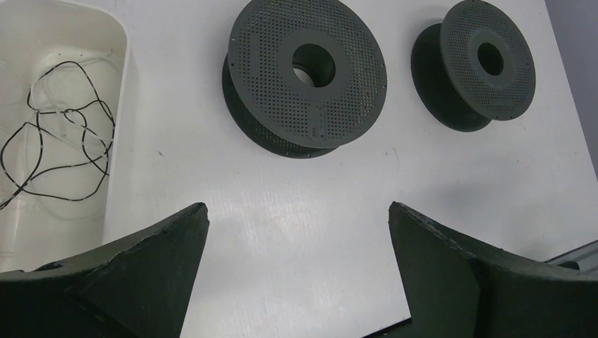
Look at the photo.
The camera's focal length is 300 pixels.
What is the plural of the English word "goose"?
Geese
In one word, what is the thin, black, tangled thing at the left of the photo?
Cable
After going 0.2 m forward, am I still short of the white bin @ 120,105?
No.
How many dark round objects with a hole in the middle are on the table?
Two
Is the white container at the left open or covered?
Open
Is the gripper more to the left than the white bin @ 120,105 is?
No.
